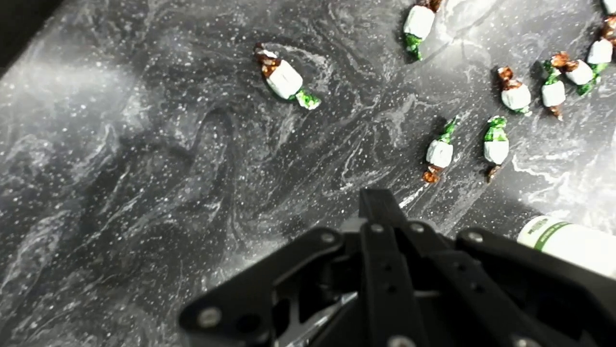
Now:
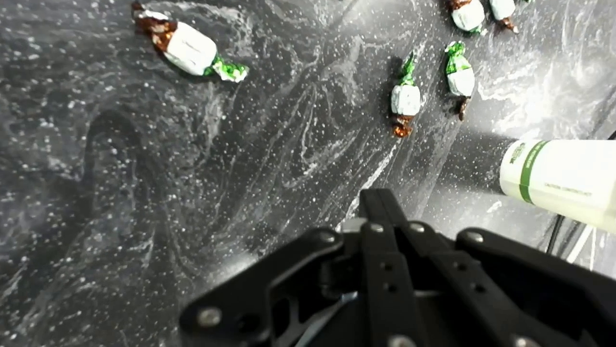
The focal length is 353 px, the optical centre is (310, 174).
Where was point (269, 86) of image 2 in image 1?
[332, 117]
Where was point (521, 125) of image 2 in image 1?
[550, 202]
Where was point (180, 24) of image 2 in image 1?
[282, 61]
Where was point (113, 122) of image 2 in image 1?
[220, 116]
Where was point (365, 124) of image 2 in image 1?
[400, 163]
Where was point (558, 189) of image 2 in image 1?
hidden
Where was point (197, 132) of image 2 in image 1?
[272, 137]
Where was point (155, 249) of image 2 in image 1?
[220, 211]
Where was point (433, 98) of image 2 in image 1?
[467, 158]
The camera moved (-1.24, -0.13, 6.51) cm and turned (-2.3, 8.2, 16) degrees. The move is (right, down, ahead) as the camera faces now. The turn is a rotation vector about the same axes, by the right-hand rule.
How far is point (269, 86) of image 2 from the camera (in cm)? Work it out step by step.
Match in image 1: (332, 117)
Lens distortion: small
Corrected for the turn = (332, 117) rotated by (2.3, -8.2, -16) degrees = (263, 105)
Shift in y = 105 − 86 = 19 px
Pixels from centre = 105 − 174 = -69 px
Depth = (focal length × move down − pixels from centre × move ahead) / shift = (353 × (-0.13) − (-69) × 6.51) / 19 = (-45.89 − (-449.19)) / 19 = 403.3 / 19 = 21.2 cm
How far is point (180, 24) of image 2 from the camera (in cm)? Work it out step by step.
Match in image 1: (282, 61)
Lens distortion: small
Corrected for the turn = (282, 61) rotated by (2.3, -8.2, -16) degrees = (196, 62)
Shift in y = 62 − 24 = 38 px
Pixels from centre = 62 − 174 = -112 px
Depth = (focal length × move down − pixels from centre × move ahead) / shift = (353 × (-0.13) − (-112) × 6.51) / 38 = (-45.89 − (-729.12)) / 38 = 683.23 / 38 = 18.0 cm
